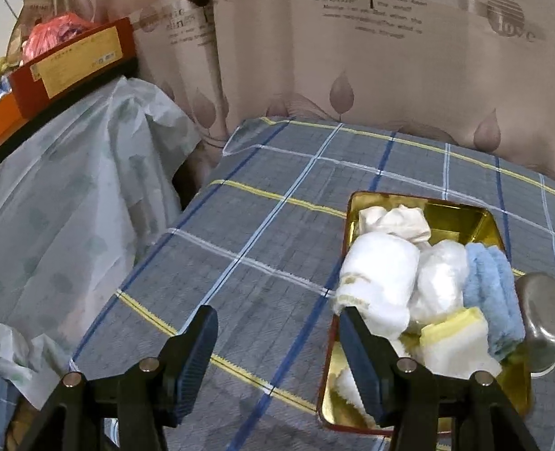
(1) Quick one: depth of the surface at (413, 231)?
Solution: 22.7 centimetres
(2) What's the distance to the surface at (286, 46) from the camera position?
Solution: 44.6 centimetres
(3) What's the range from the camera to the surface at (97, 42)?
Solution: 46.1 centimetres
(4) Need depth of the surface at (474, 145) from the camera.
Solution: 39.8 centimetres
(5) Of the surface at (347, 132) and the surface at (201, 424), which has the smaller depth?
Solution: the surface at (201, 424)
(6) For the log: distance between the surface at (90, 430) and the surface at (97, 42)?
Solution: 77.3 centimetres
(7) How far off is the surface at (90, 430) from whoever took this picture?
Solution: 4.7 centimetres
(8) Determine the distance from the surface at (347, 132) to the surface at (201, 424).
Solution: 49.2 centimetres
